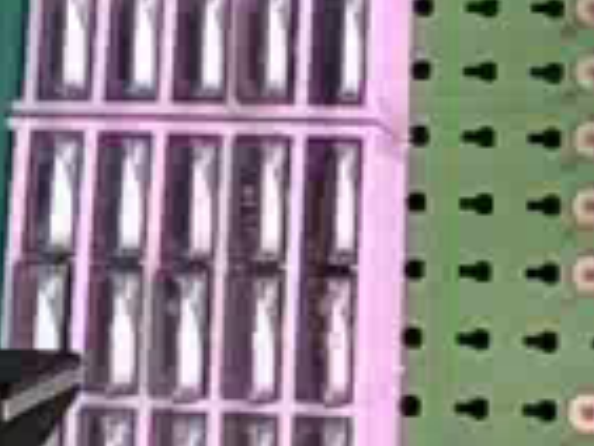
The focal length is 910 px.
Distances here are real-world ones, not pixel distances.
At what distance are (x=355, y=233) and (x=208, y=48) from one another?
14.1 centimetres

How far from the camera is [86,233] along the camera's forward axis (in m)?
0.570

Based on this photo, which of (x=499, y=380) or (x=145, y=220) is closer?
(x=145, y=220)

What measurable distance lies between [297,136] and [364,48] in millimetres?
65

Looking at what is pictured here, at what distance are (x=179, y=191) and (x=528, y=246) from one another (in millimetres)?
257

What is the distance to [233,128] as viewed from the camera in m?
0.550

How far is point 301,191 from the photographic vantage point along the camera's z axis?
0.541 meters

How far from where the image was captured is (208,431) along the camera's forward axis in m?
0.553

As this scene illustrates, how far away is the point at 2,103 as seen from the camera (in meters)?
0.577

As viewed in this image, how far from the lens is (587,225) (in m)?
0.645

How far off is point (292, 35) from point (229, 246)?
0.422 feet

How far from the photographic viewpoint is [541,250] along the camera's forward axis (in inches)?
25.77

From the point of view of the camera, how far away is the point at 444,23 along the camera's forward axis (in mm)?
671

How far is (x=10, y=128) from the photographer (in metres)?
0.583

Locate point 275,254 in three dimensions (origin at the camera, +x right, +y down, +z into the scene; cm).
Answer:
(-1.0, 1.7, 54.1)

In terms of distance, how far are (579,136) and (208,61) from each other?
277mm

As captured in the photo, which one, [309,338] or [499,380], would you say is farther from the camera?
[499,380]

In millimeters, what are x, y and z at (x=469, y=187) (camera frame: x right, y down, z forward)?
(128, -26, 667)

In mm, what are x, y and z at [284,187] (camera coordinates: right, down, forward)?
(-6, -21, 539)

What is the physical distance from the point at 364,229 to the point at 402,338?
159mm
